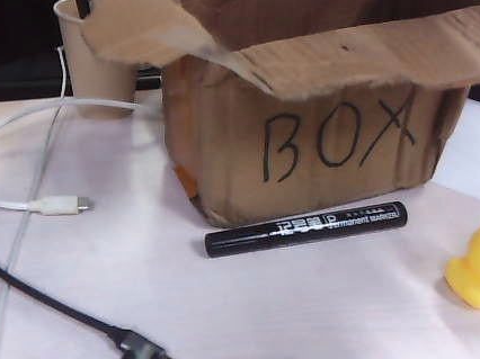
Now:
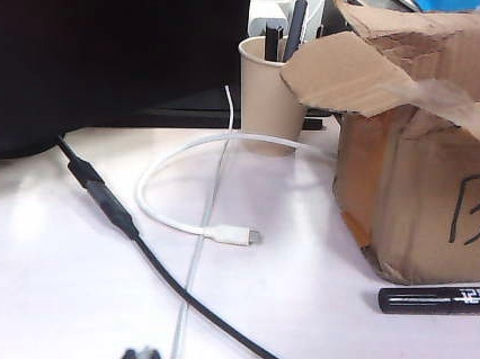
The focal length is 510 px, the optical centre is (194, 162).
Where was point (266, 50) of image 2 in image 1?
[79, 9]
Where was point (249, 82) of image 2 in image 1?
[72, 45]
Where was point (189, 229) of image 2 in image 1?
[12, 205]
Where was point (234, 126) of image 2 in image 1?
[67, 93]
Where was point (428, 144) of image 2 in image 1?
[227, 90]
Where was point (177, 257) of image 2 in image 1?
out of view
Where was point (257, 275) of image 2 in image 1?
[87, 242]
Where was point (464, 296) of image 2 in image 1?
[280, 229]
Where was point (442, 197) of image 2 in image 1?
[250, 140]
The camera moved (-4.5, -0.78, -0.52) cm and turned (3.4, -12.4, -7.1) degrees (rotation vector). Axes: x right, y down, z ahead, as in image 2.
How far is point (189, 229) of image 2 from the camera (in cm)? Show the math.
In image 1: (12, 205)
Lens distortion: small
Without the rotation = (12, 205) rotated by (-3.4, 12.4, 7.1) degrees = (123, 217)
Disparity in x = 123 - 189 = -66 px
Pixels from centre = 123 - 194 = -71 px
Depth = (focal length * move right - pixels from centre * move ahead) / disparity = (510 * (-4.5) - (-71) * (-0.52)) / (-66) = (-2295 - 36.92) / (-66) = -2331.92 / (-66) = 35.3 cm
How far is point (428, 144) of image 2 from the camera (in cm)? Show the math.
In image 1: (227, 90)
Lens distortion: small
Without the rotation = (227, 90) rotated by (-3.4, 12.4, 7.1) degrees = (348, 130)
Disparity in x = 348 - 428 = -80 px
Pixels from centre = 348 - 194 = 154 px
Depth = (focal length * move right - pixels from centre * move ahead) / disparity = (510 * (-4.5) - 154 * (-0.52)) / (-80) = (-2295 - (-80.08)) / (-80) = -2214.92 / (-80) = 27.7 cm
